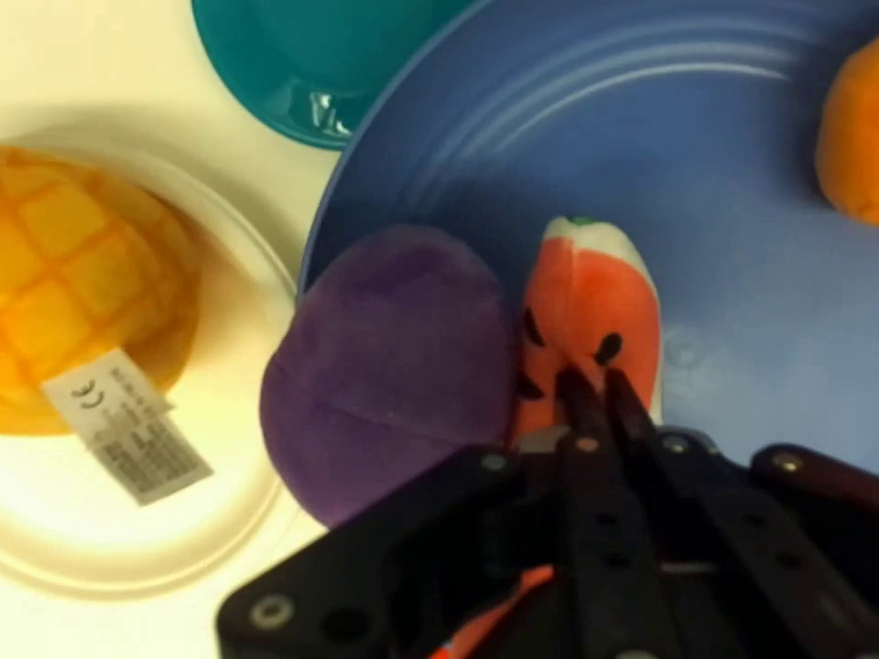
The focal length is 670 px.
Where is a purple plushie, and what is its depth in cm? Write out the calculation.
Position in the image: (394, 371)
Opposite edges: (262, 427), (505, 303)
Size in the image = √((505 - 262)² + (427 - 303)²) = 273 px
True size ≈ 6.7 cm
Depth = focal length · true size / size in the image = 670 · 6.7 / 273 = 16.4 cm
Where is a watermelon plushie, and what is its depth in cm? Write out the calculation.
Position in the image: (595, 283)
Opposite edges: (522, 333), (660, 333)
Size in the image = 660 - 522 = 138 px
True size ≈ 3.5 cm
Depth = focal length · true size / size in the image = 670 · 3.5 / 138 = 17.0 cm
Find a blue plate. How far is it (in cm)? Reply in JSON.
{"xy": [754, 302], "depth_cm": 22.8}
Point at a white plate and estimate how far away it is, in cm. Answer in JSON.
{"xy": [49, 513], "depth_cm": 26.8}
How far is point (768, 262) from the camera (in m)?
0.225
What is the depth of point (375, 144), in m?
0.182
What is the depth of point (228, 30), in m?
0.221
